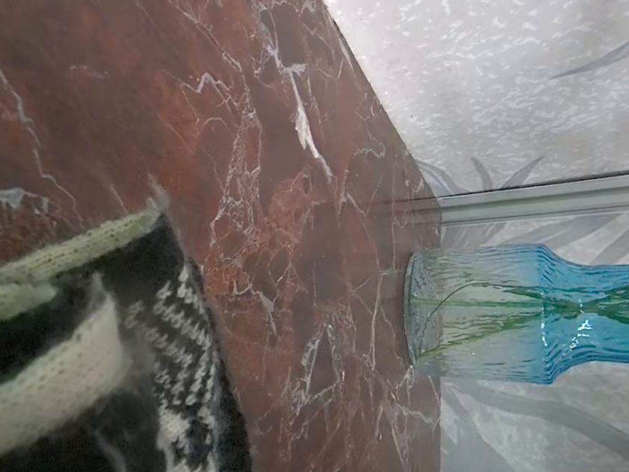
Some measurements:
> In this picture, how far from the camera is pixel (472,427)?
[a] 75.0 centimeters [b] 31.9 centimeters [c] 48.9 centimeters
a
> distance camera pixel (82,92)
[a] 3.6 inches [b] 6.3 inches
b
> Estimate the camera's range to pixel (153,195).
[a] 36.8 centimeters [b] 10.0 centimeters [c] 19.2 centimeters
c
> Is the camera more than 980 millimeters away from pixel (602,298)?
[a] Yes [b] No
b
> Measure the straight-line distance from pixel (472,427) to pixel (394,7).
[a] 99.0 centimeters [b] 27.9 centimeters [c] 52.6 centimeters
c
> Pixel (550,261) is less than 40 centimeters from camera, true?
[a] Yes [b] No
b
